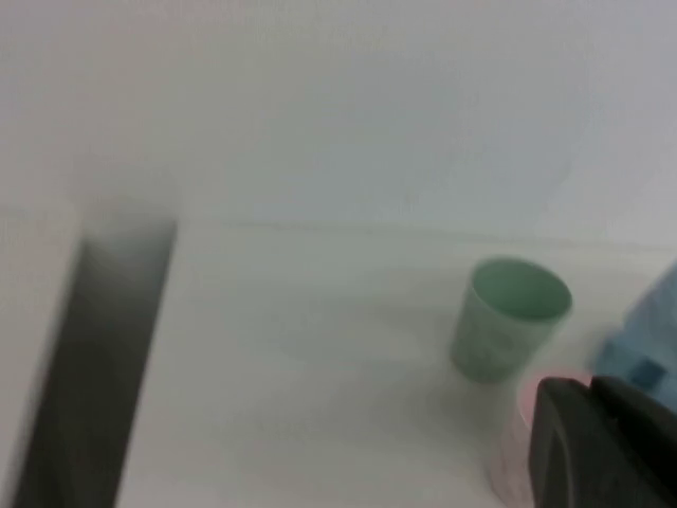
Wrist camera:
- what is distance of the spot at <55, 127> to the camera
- Roughly 57.2 cm from the viewpoint.
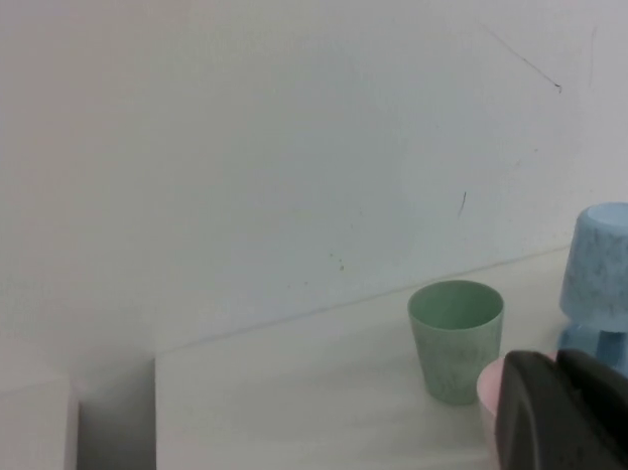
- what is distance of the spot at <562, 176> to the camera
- Roughly 71.1 cm from the viewpoint.
